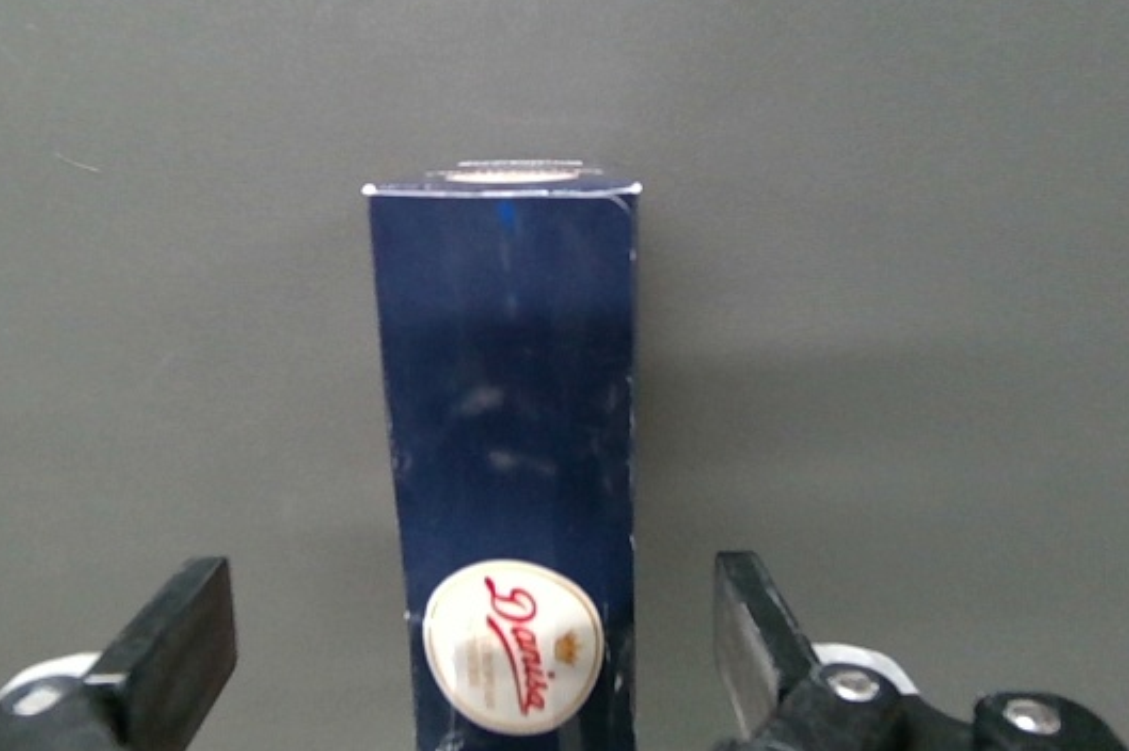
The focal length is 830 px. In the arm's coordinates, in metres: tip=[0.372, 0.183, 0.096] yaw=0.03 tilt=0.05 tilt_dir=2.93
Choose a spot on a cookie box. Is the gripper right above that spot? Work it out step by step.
Cookie box: at (511, 468)
Where the gripper would land: (465, 553)
Offset right in the image ≈ 0.013 m
Offset up in the image ≈ 0.038 m
Image right, in the arm's axes = (cos(yaw), sin(yaw)) = (cos(0.03), sin(0.03)) = (1.000, 0.030)
Image up, in the arm's axes = (-sin(yaw), cos(yaw)) = (-0.030, 1.000)
Move = offset right · image right + offset up · image up = 0.013 · (1.000, 0.030) + 0.038 · (-0.030, 1.000) = (0.012, 0.038) m
Target = tip + move = (0.372, 0.183) + (0.012, 0.038) = (0.384, 0.221) m
Distance to move = √(0.012² + 0.038²) = 0.040 m
Lined up (within 0.02 m)? 0.040 ≥ 0.02, so no
